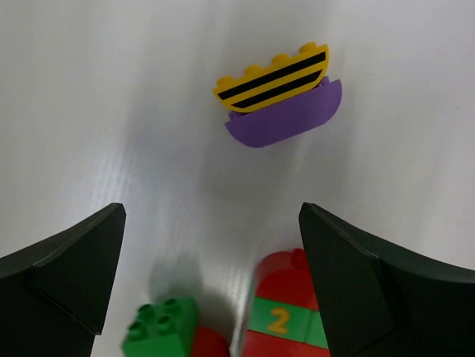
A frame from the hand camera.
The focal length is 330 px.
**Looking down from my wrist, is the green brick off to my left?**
Yes.

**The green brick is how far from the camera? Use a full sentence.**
The z-distance from the camera to the green brick is 6.5 inches.

